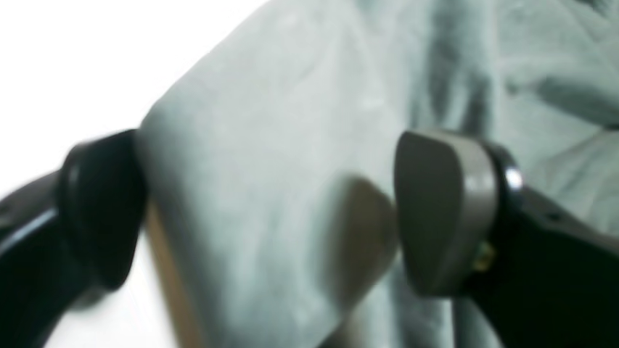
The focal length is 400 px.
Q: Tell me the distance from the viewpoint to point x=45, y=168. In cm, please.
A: 9.1 centimetres
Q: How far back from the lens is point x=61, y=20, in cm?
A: 9.3 centimetres
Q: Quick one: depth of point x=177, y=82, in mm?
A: 109 millimetres
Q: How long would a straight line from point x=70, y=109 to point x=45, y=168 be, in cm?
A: 1.6 centimetres
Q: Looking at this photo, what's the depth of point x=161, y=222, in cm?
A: 9.5 centimetres
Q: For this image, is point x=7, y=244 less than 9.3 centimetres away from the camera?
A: yes
